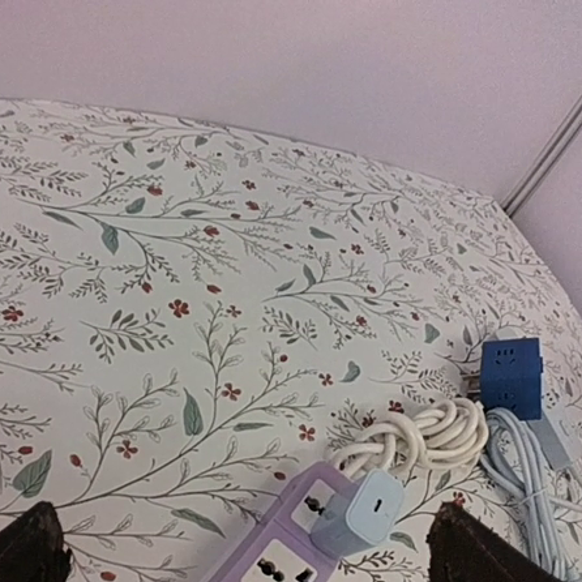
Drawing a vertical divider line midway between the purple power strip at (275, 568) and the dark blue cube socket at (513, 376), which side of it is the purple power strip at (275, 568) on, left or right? left
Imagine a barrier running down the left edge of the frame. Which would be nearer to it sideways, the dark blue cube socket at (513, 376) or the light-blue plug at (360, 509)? the light-blue plug
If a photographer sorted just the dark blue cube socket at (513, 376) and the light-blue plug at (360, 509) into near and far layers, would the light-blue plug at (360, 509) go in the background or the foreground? the foreground
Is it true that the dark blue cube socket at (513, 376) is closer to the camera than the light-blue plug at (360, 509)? no
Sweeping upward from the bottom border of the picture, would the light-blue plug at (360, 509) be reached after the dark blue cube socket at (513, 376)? no
